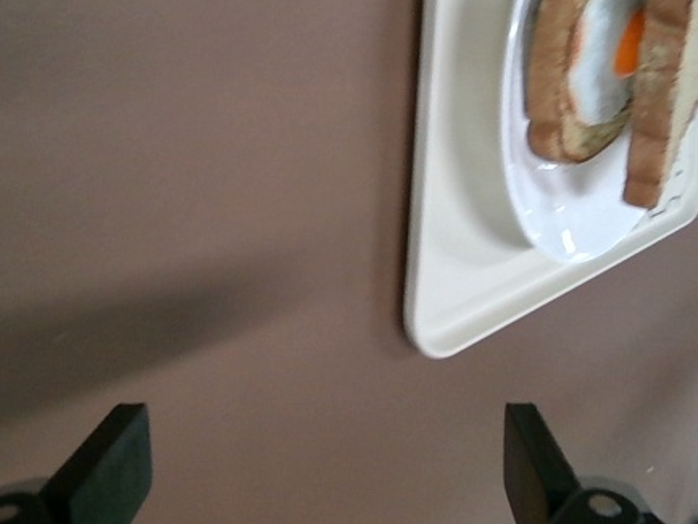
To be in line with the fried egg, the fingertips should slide 0.13 m to the right.
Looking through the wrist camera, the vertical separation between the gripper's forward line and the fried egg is 0.11 m up.
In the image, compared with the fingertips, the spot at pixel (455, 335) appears higher.
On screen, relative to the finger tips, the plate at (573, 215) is higher.
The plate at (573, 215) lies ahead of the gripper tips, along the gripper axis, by 0.21 m.
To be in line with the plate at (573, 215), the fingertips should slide 0.13 m to the right.
